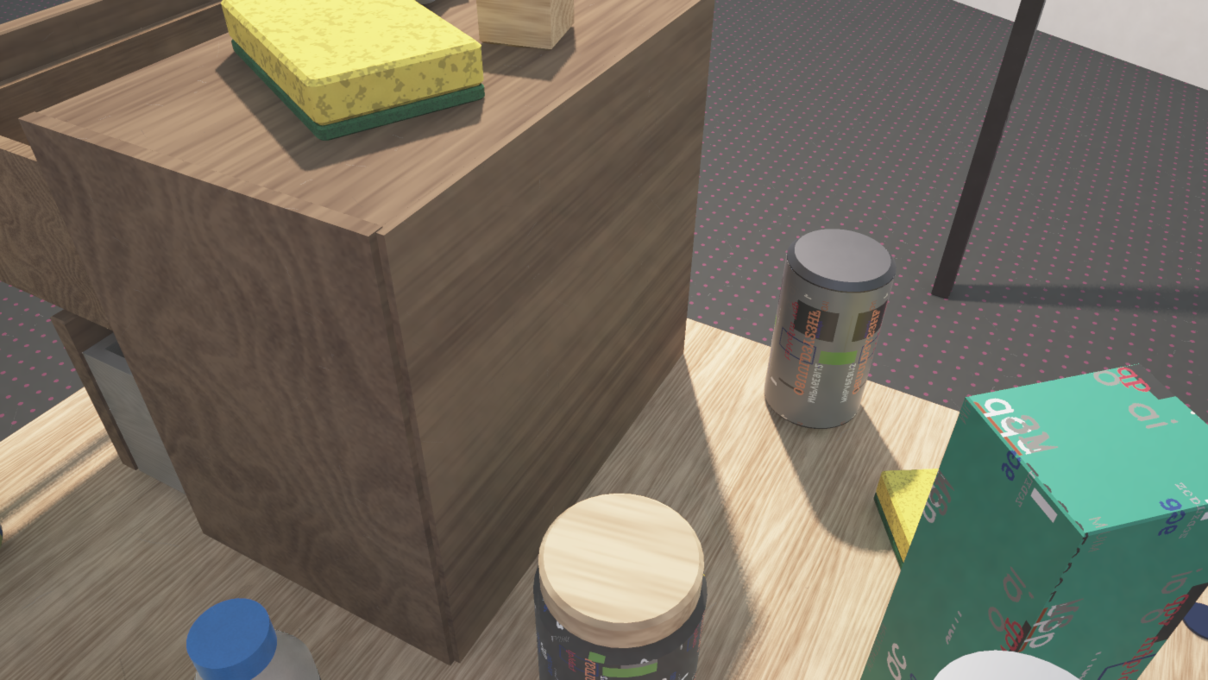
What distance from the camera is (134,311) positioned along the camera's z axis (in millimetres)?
400

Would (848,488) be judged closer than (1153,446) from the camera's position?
No

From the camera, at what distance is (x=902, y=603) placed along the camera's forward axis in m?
0.386

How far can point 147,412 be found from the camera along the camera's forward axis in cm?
49.1

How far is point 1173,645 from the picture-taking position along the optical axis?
1.543 ft

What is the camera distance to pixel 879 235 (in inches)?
86.32

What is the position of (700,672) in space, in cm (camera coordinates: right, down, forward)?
(5.0, 17.3, 45.6)

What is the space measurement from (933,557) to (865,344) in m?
0.212

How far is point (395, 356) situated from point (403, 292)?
1.09 inches

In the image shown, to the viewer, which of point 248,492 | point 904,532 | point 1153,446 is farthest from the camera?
point 904,532

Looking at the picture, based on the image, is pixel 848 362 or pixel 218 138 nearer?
pixel 218 138

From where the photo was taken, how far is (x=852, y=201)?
7.604 feet

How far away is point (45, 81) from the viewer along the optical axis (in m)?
0.469

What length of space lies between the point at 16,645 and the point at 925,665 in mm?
457

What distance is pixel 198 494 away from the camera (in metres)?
0.490

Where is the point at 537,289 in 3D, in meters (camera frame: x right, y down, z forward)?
(-0.031, -0.023, 0.403)

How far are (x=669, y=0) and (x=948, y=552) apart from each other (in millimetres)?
310

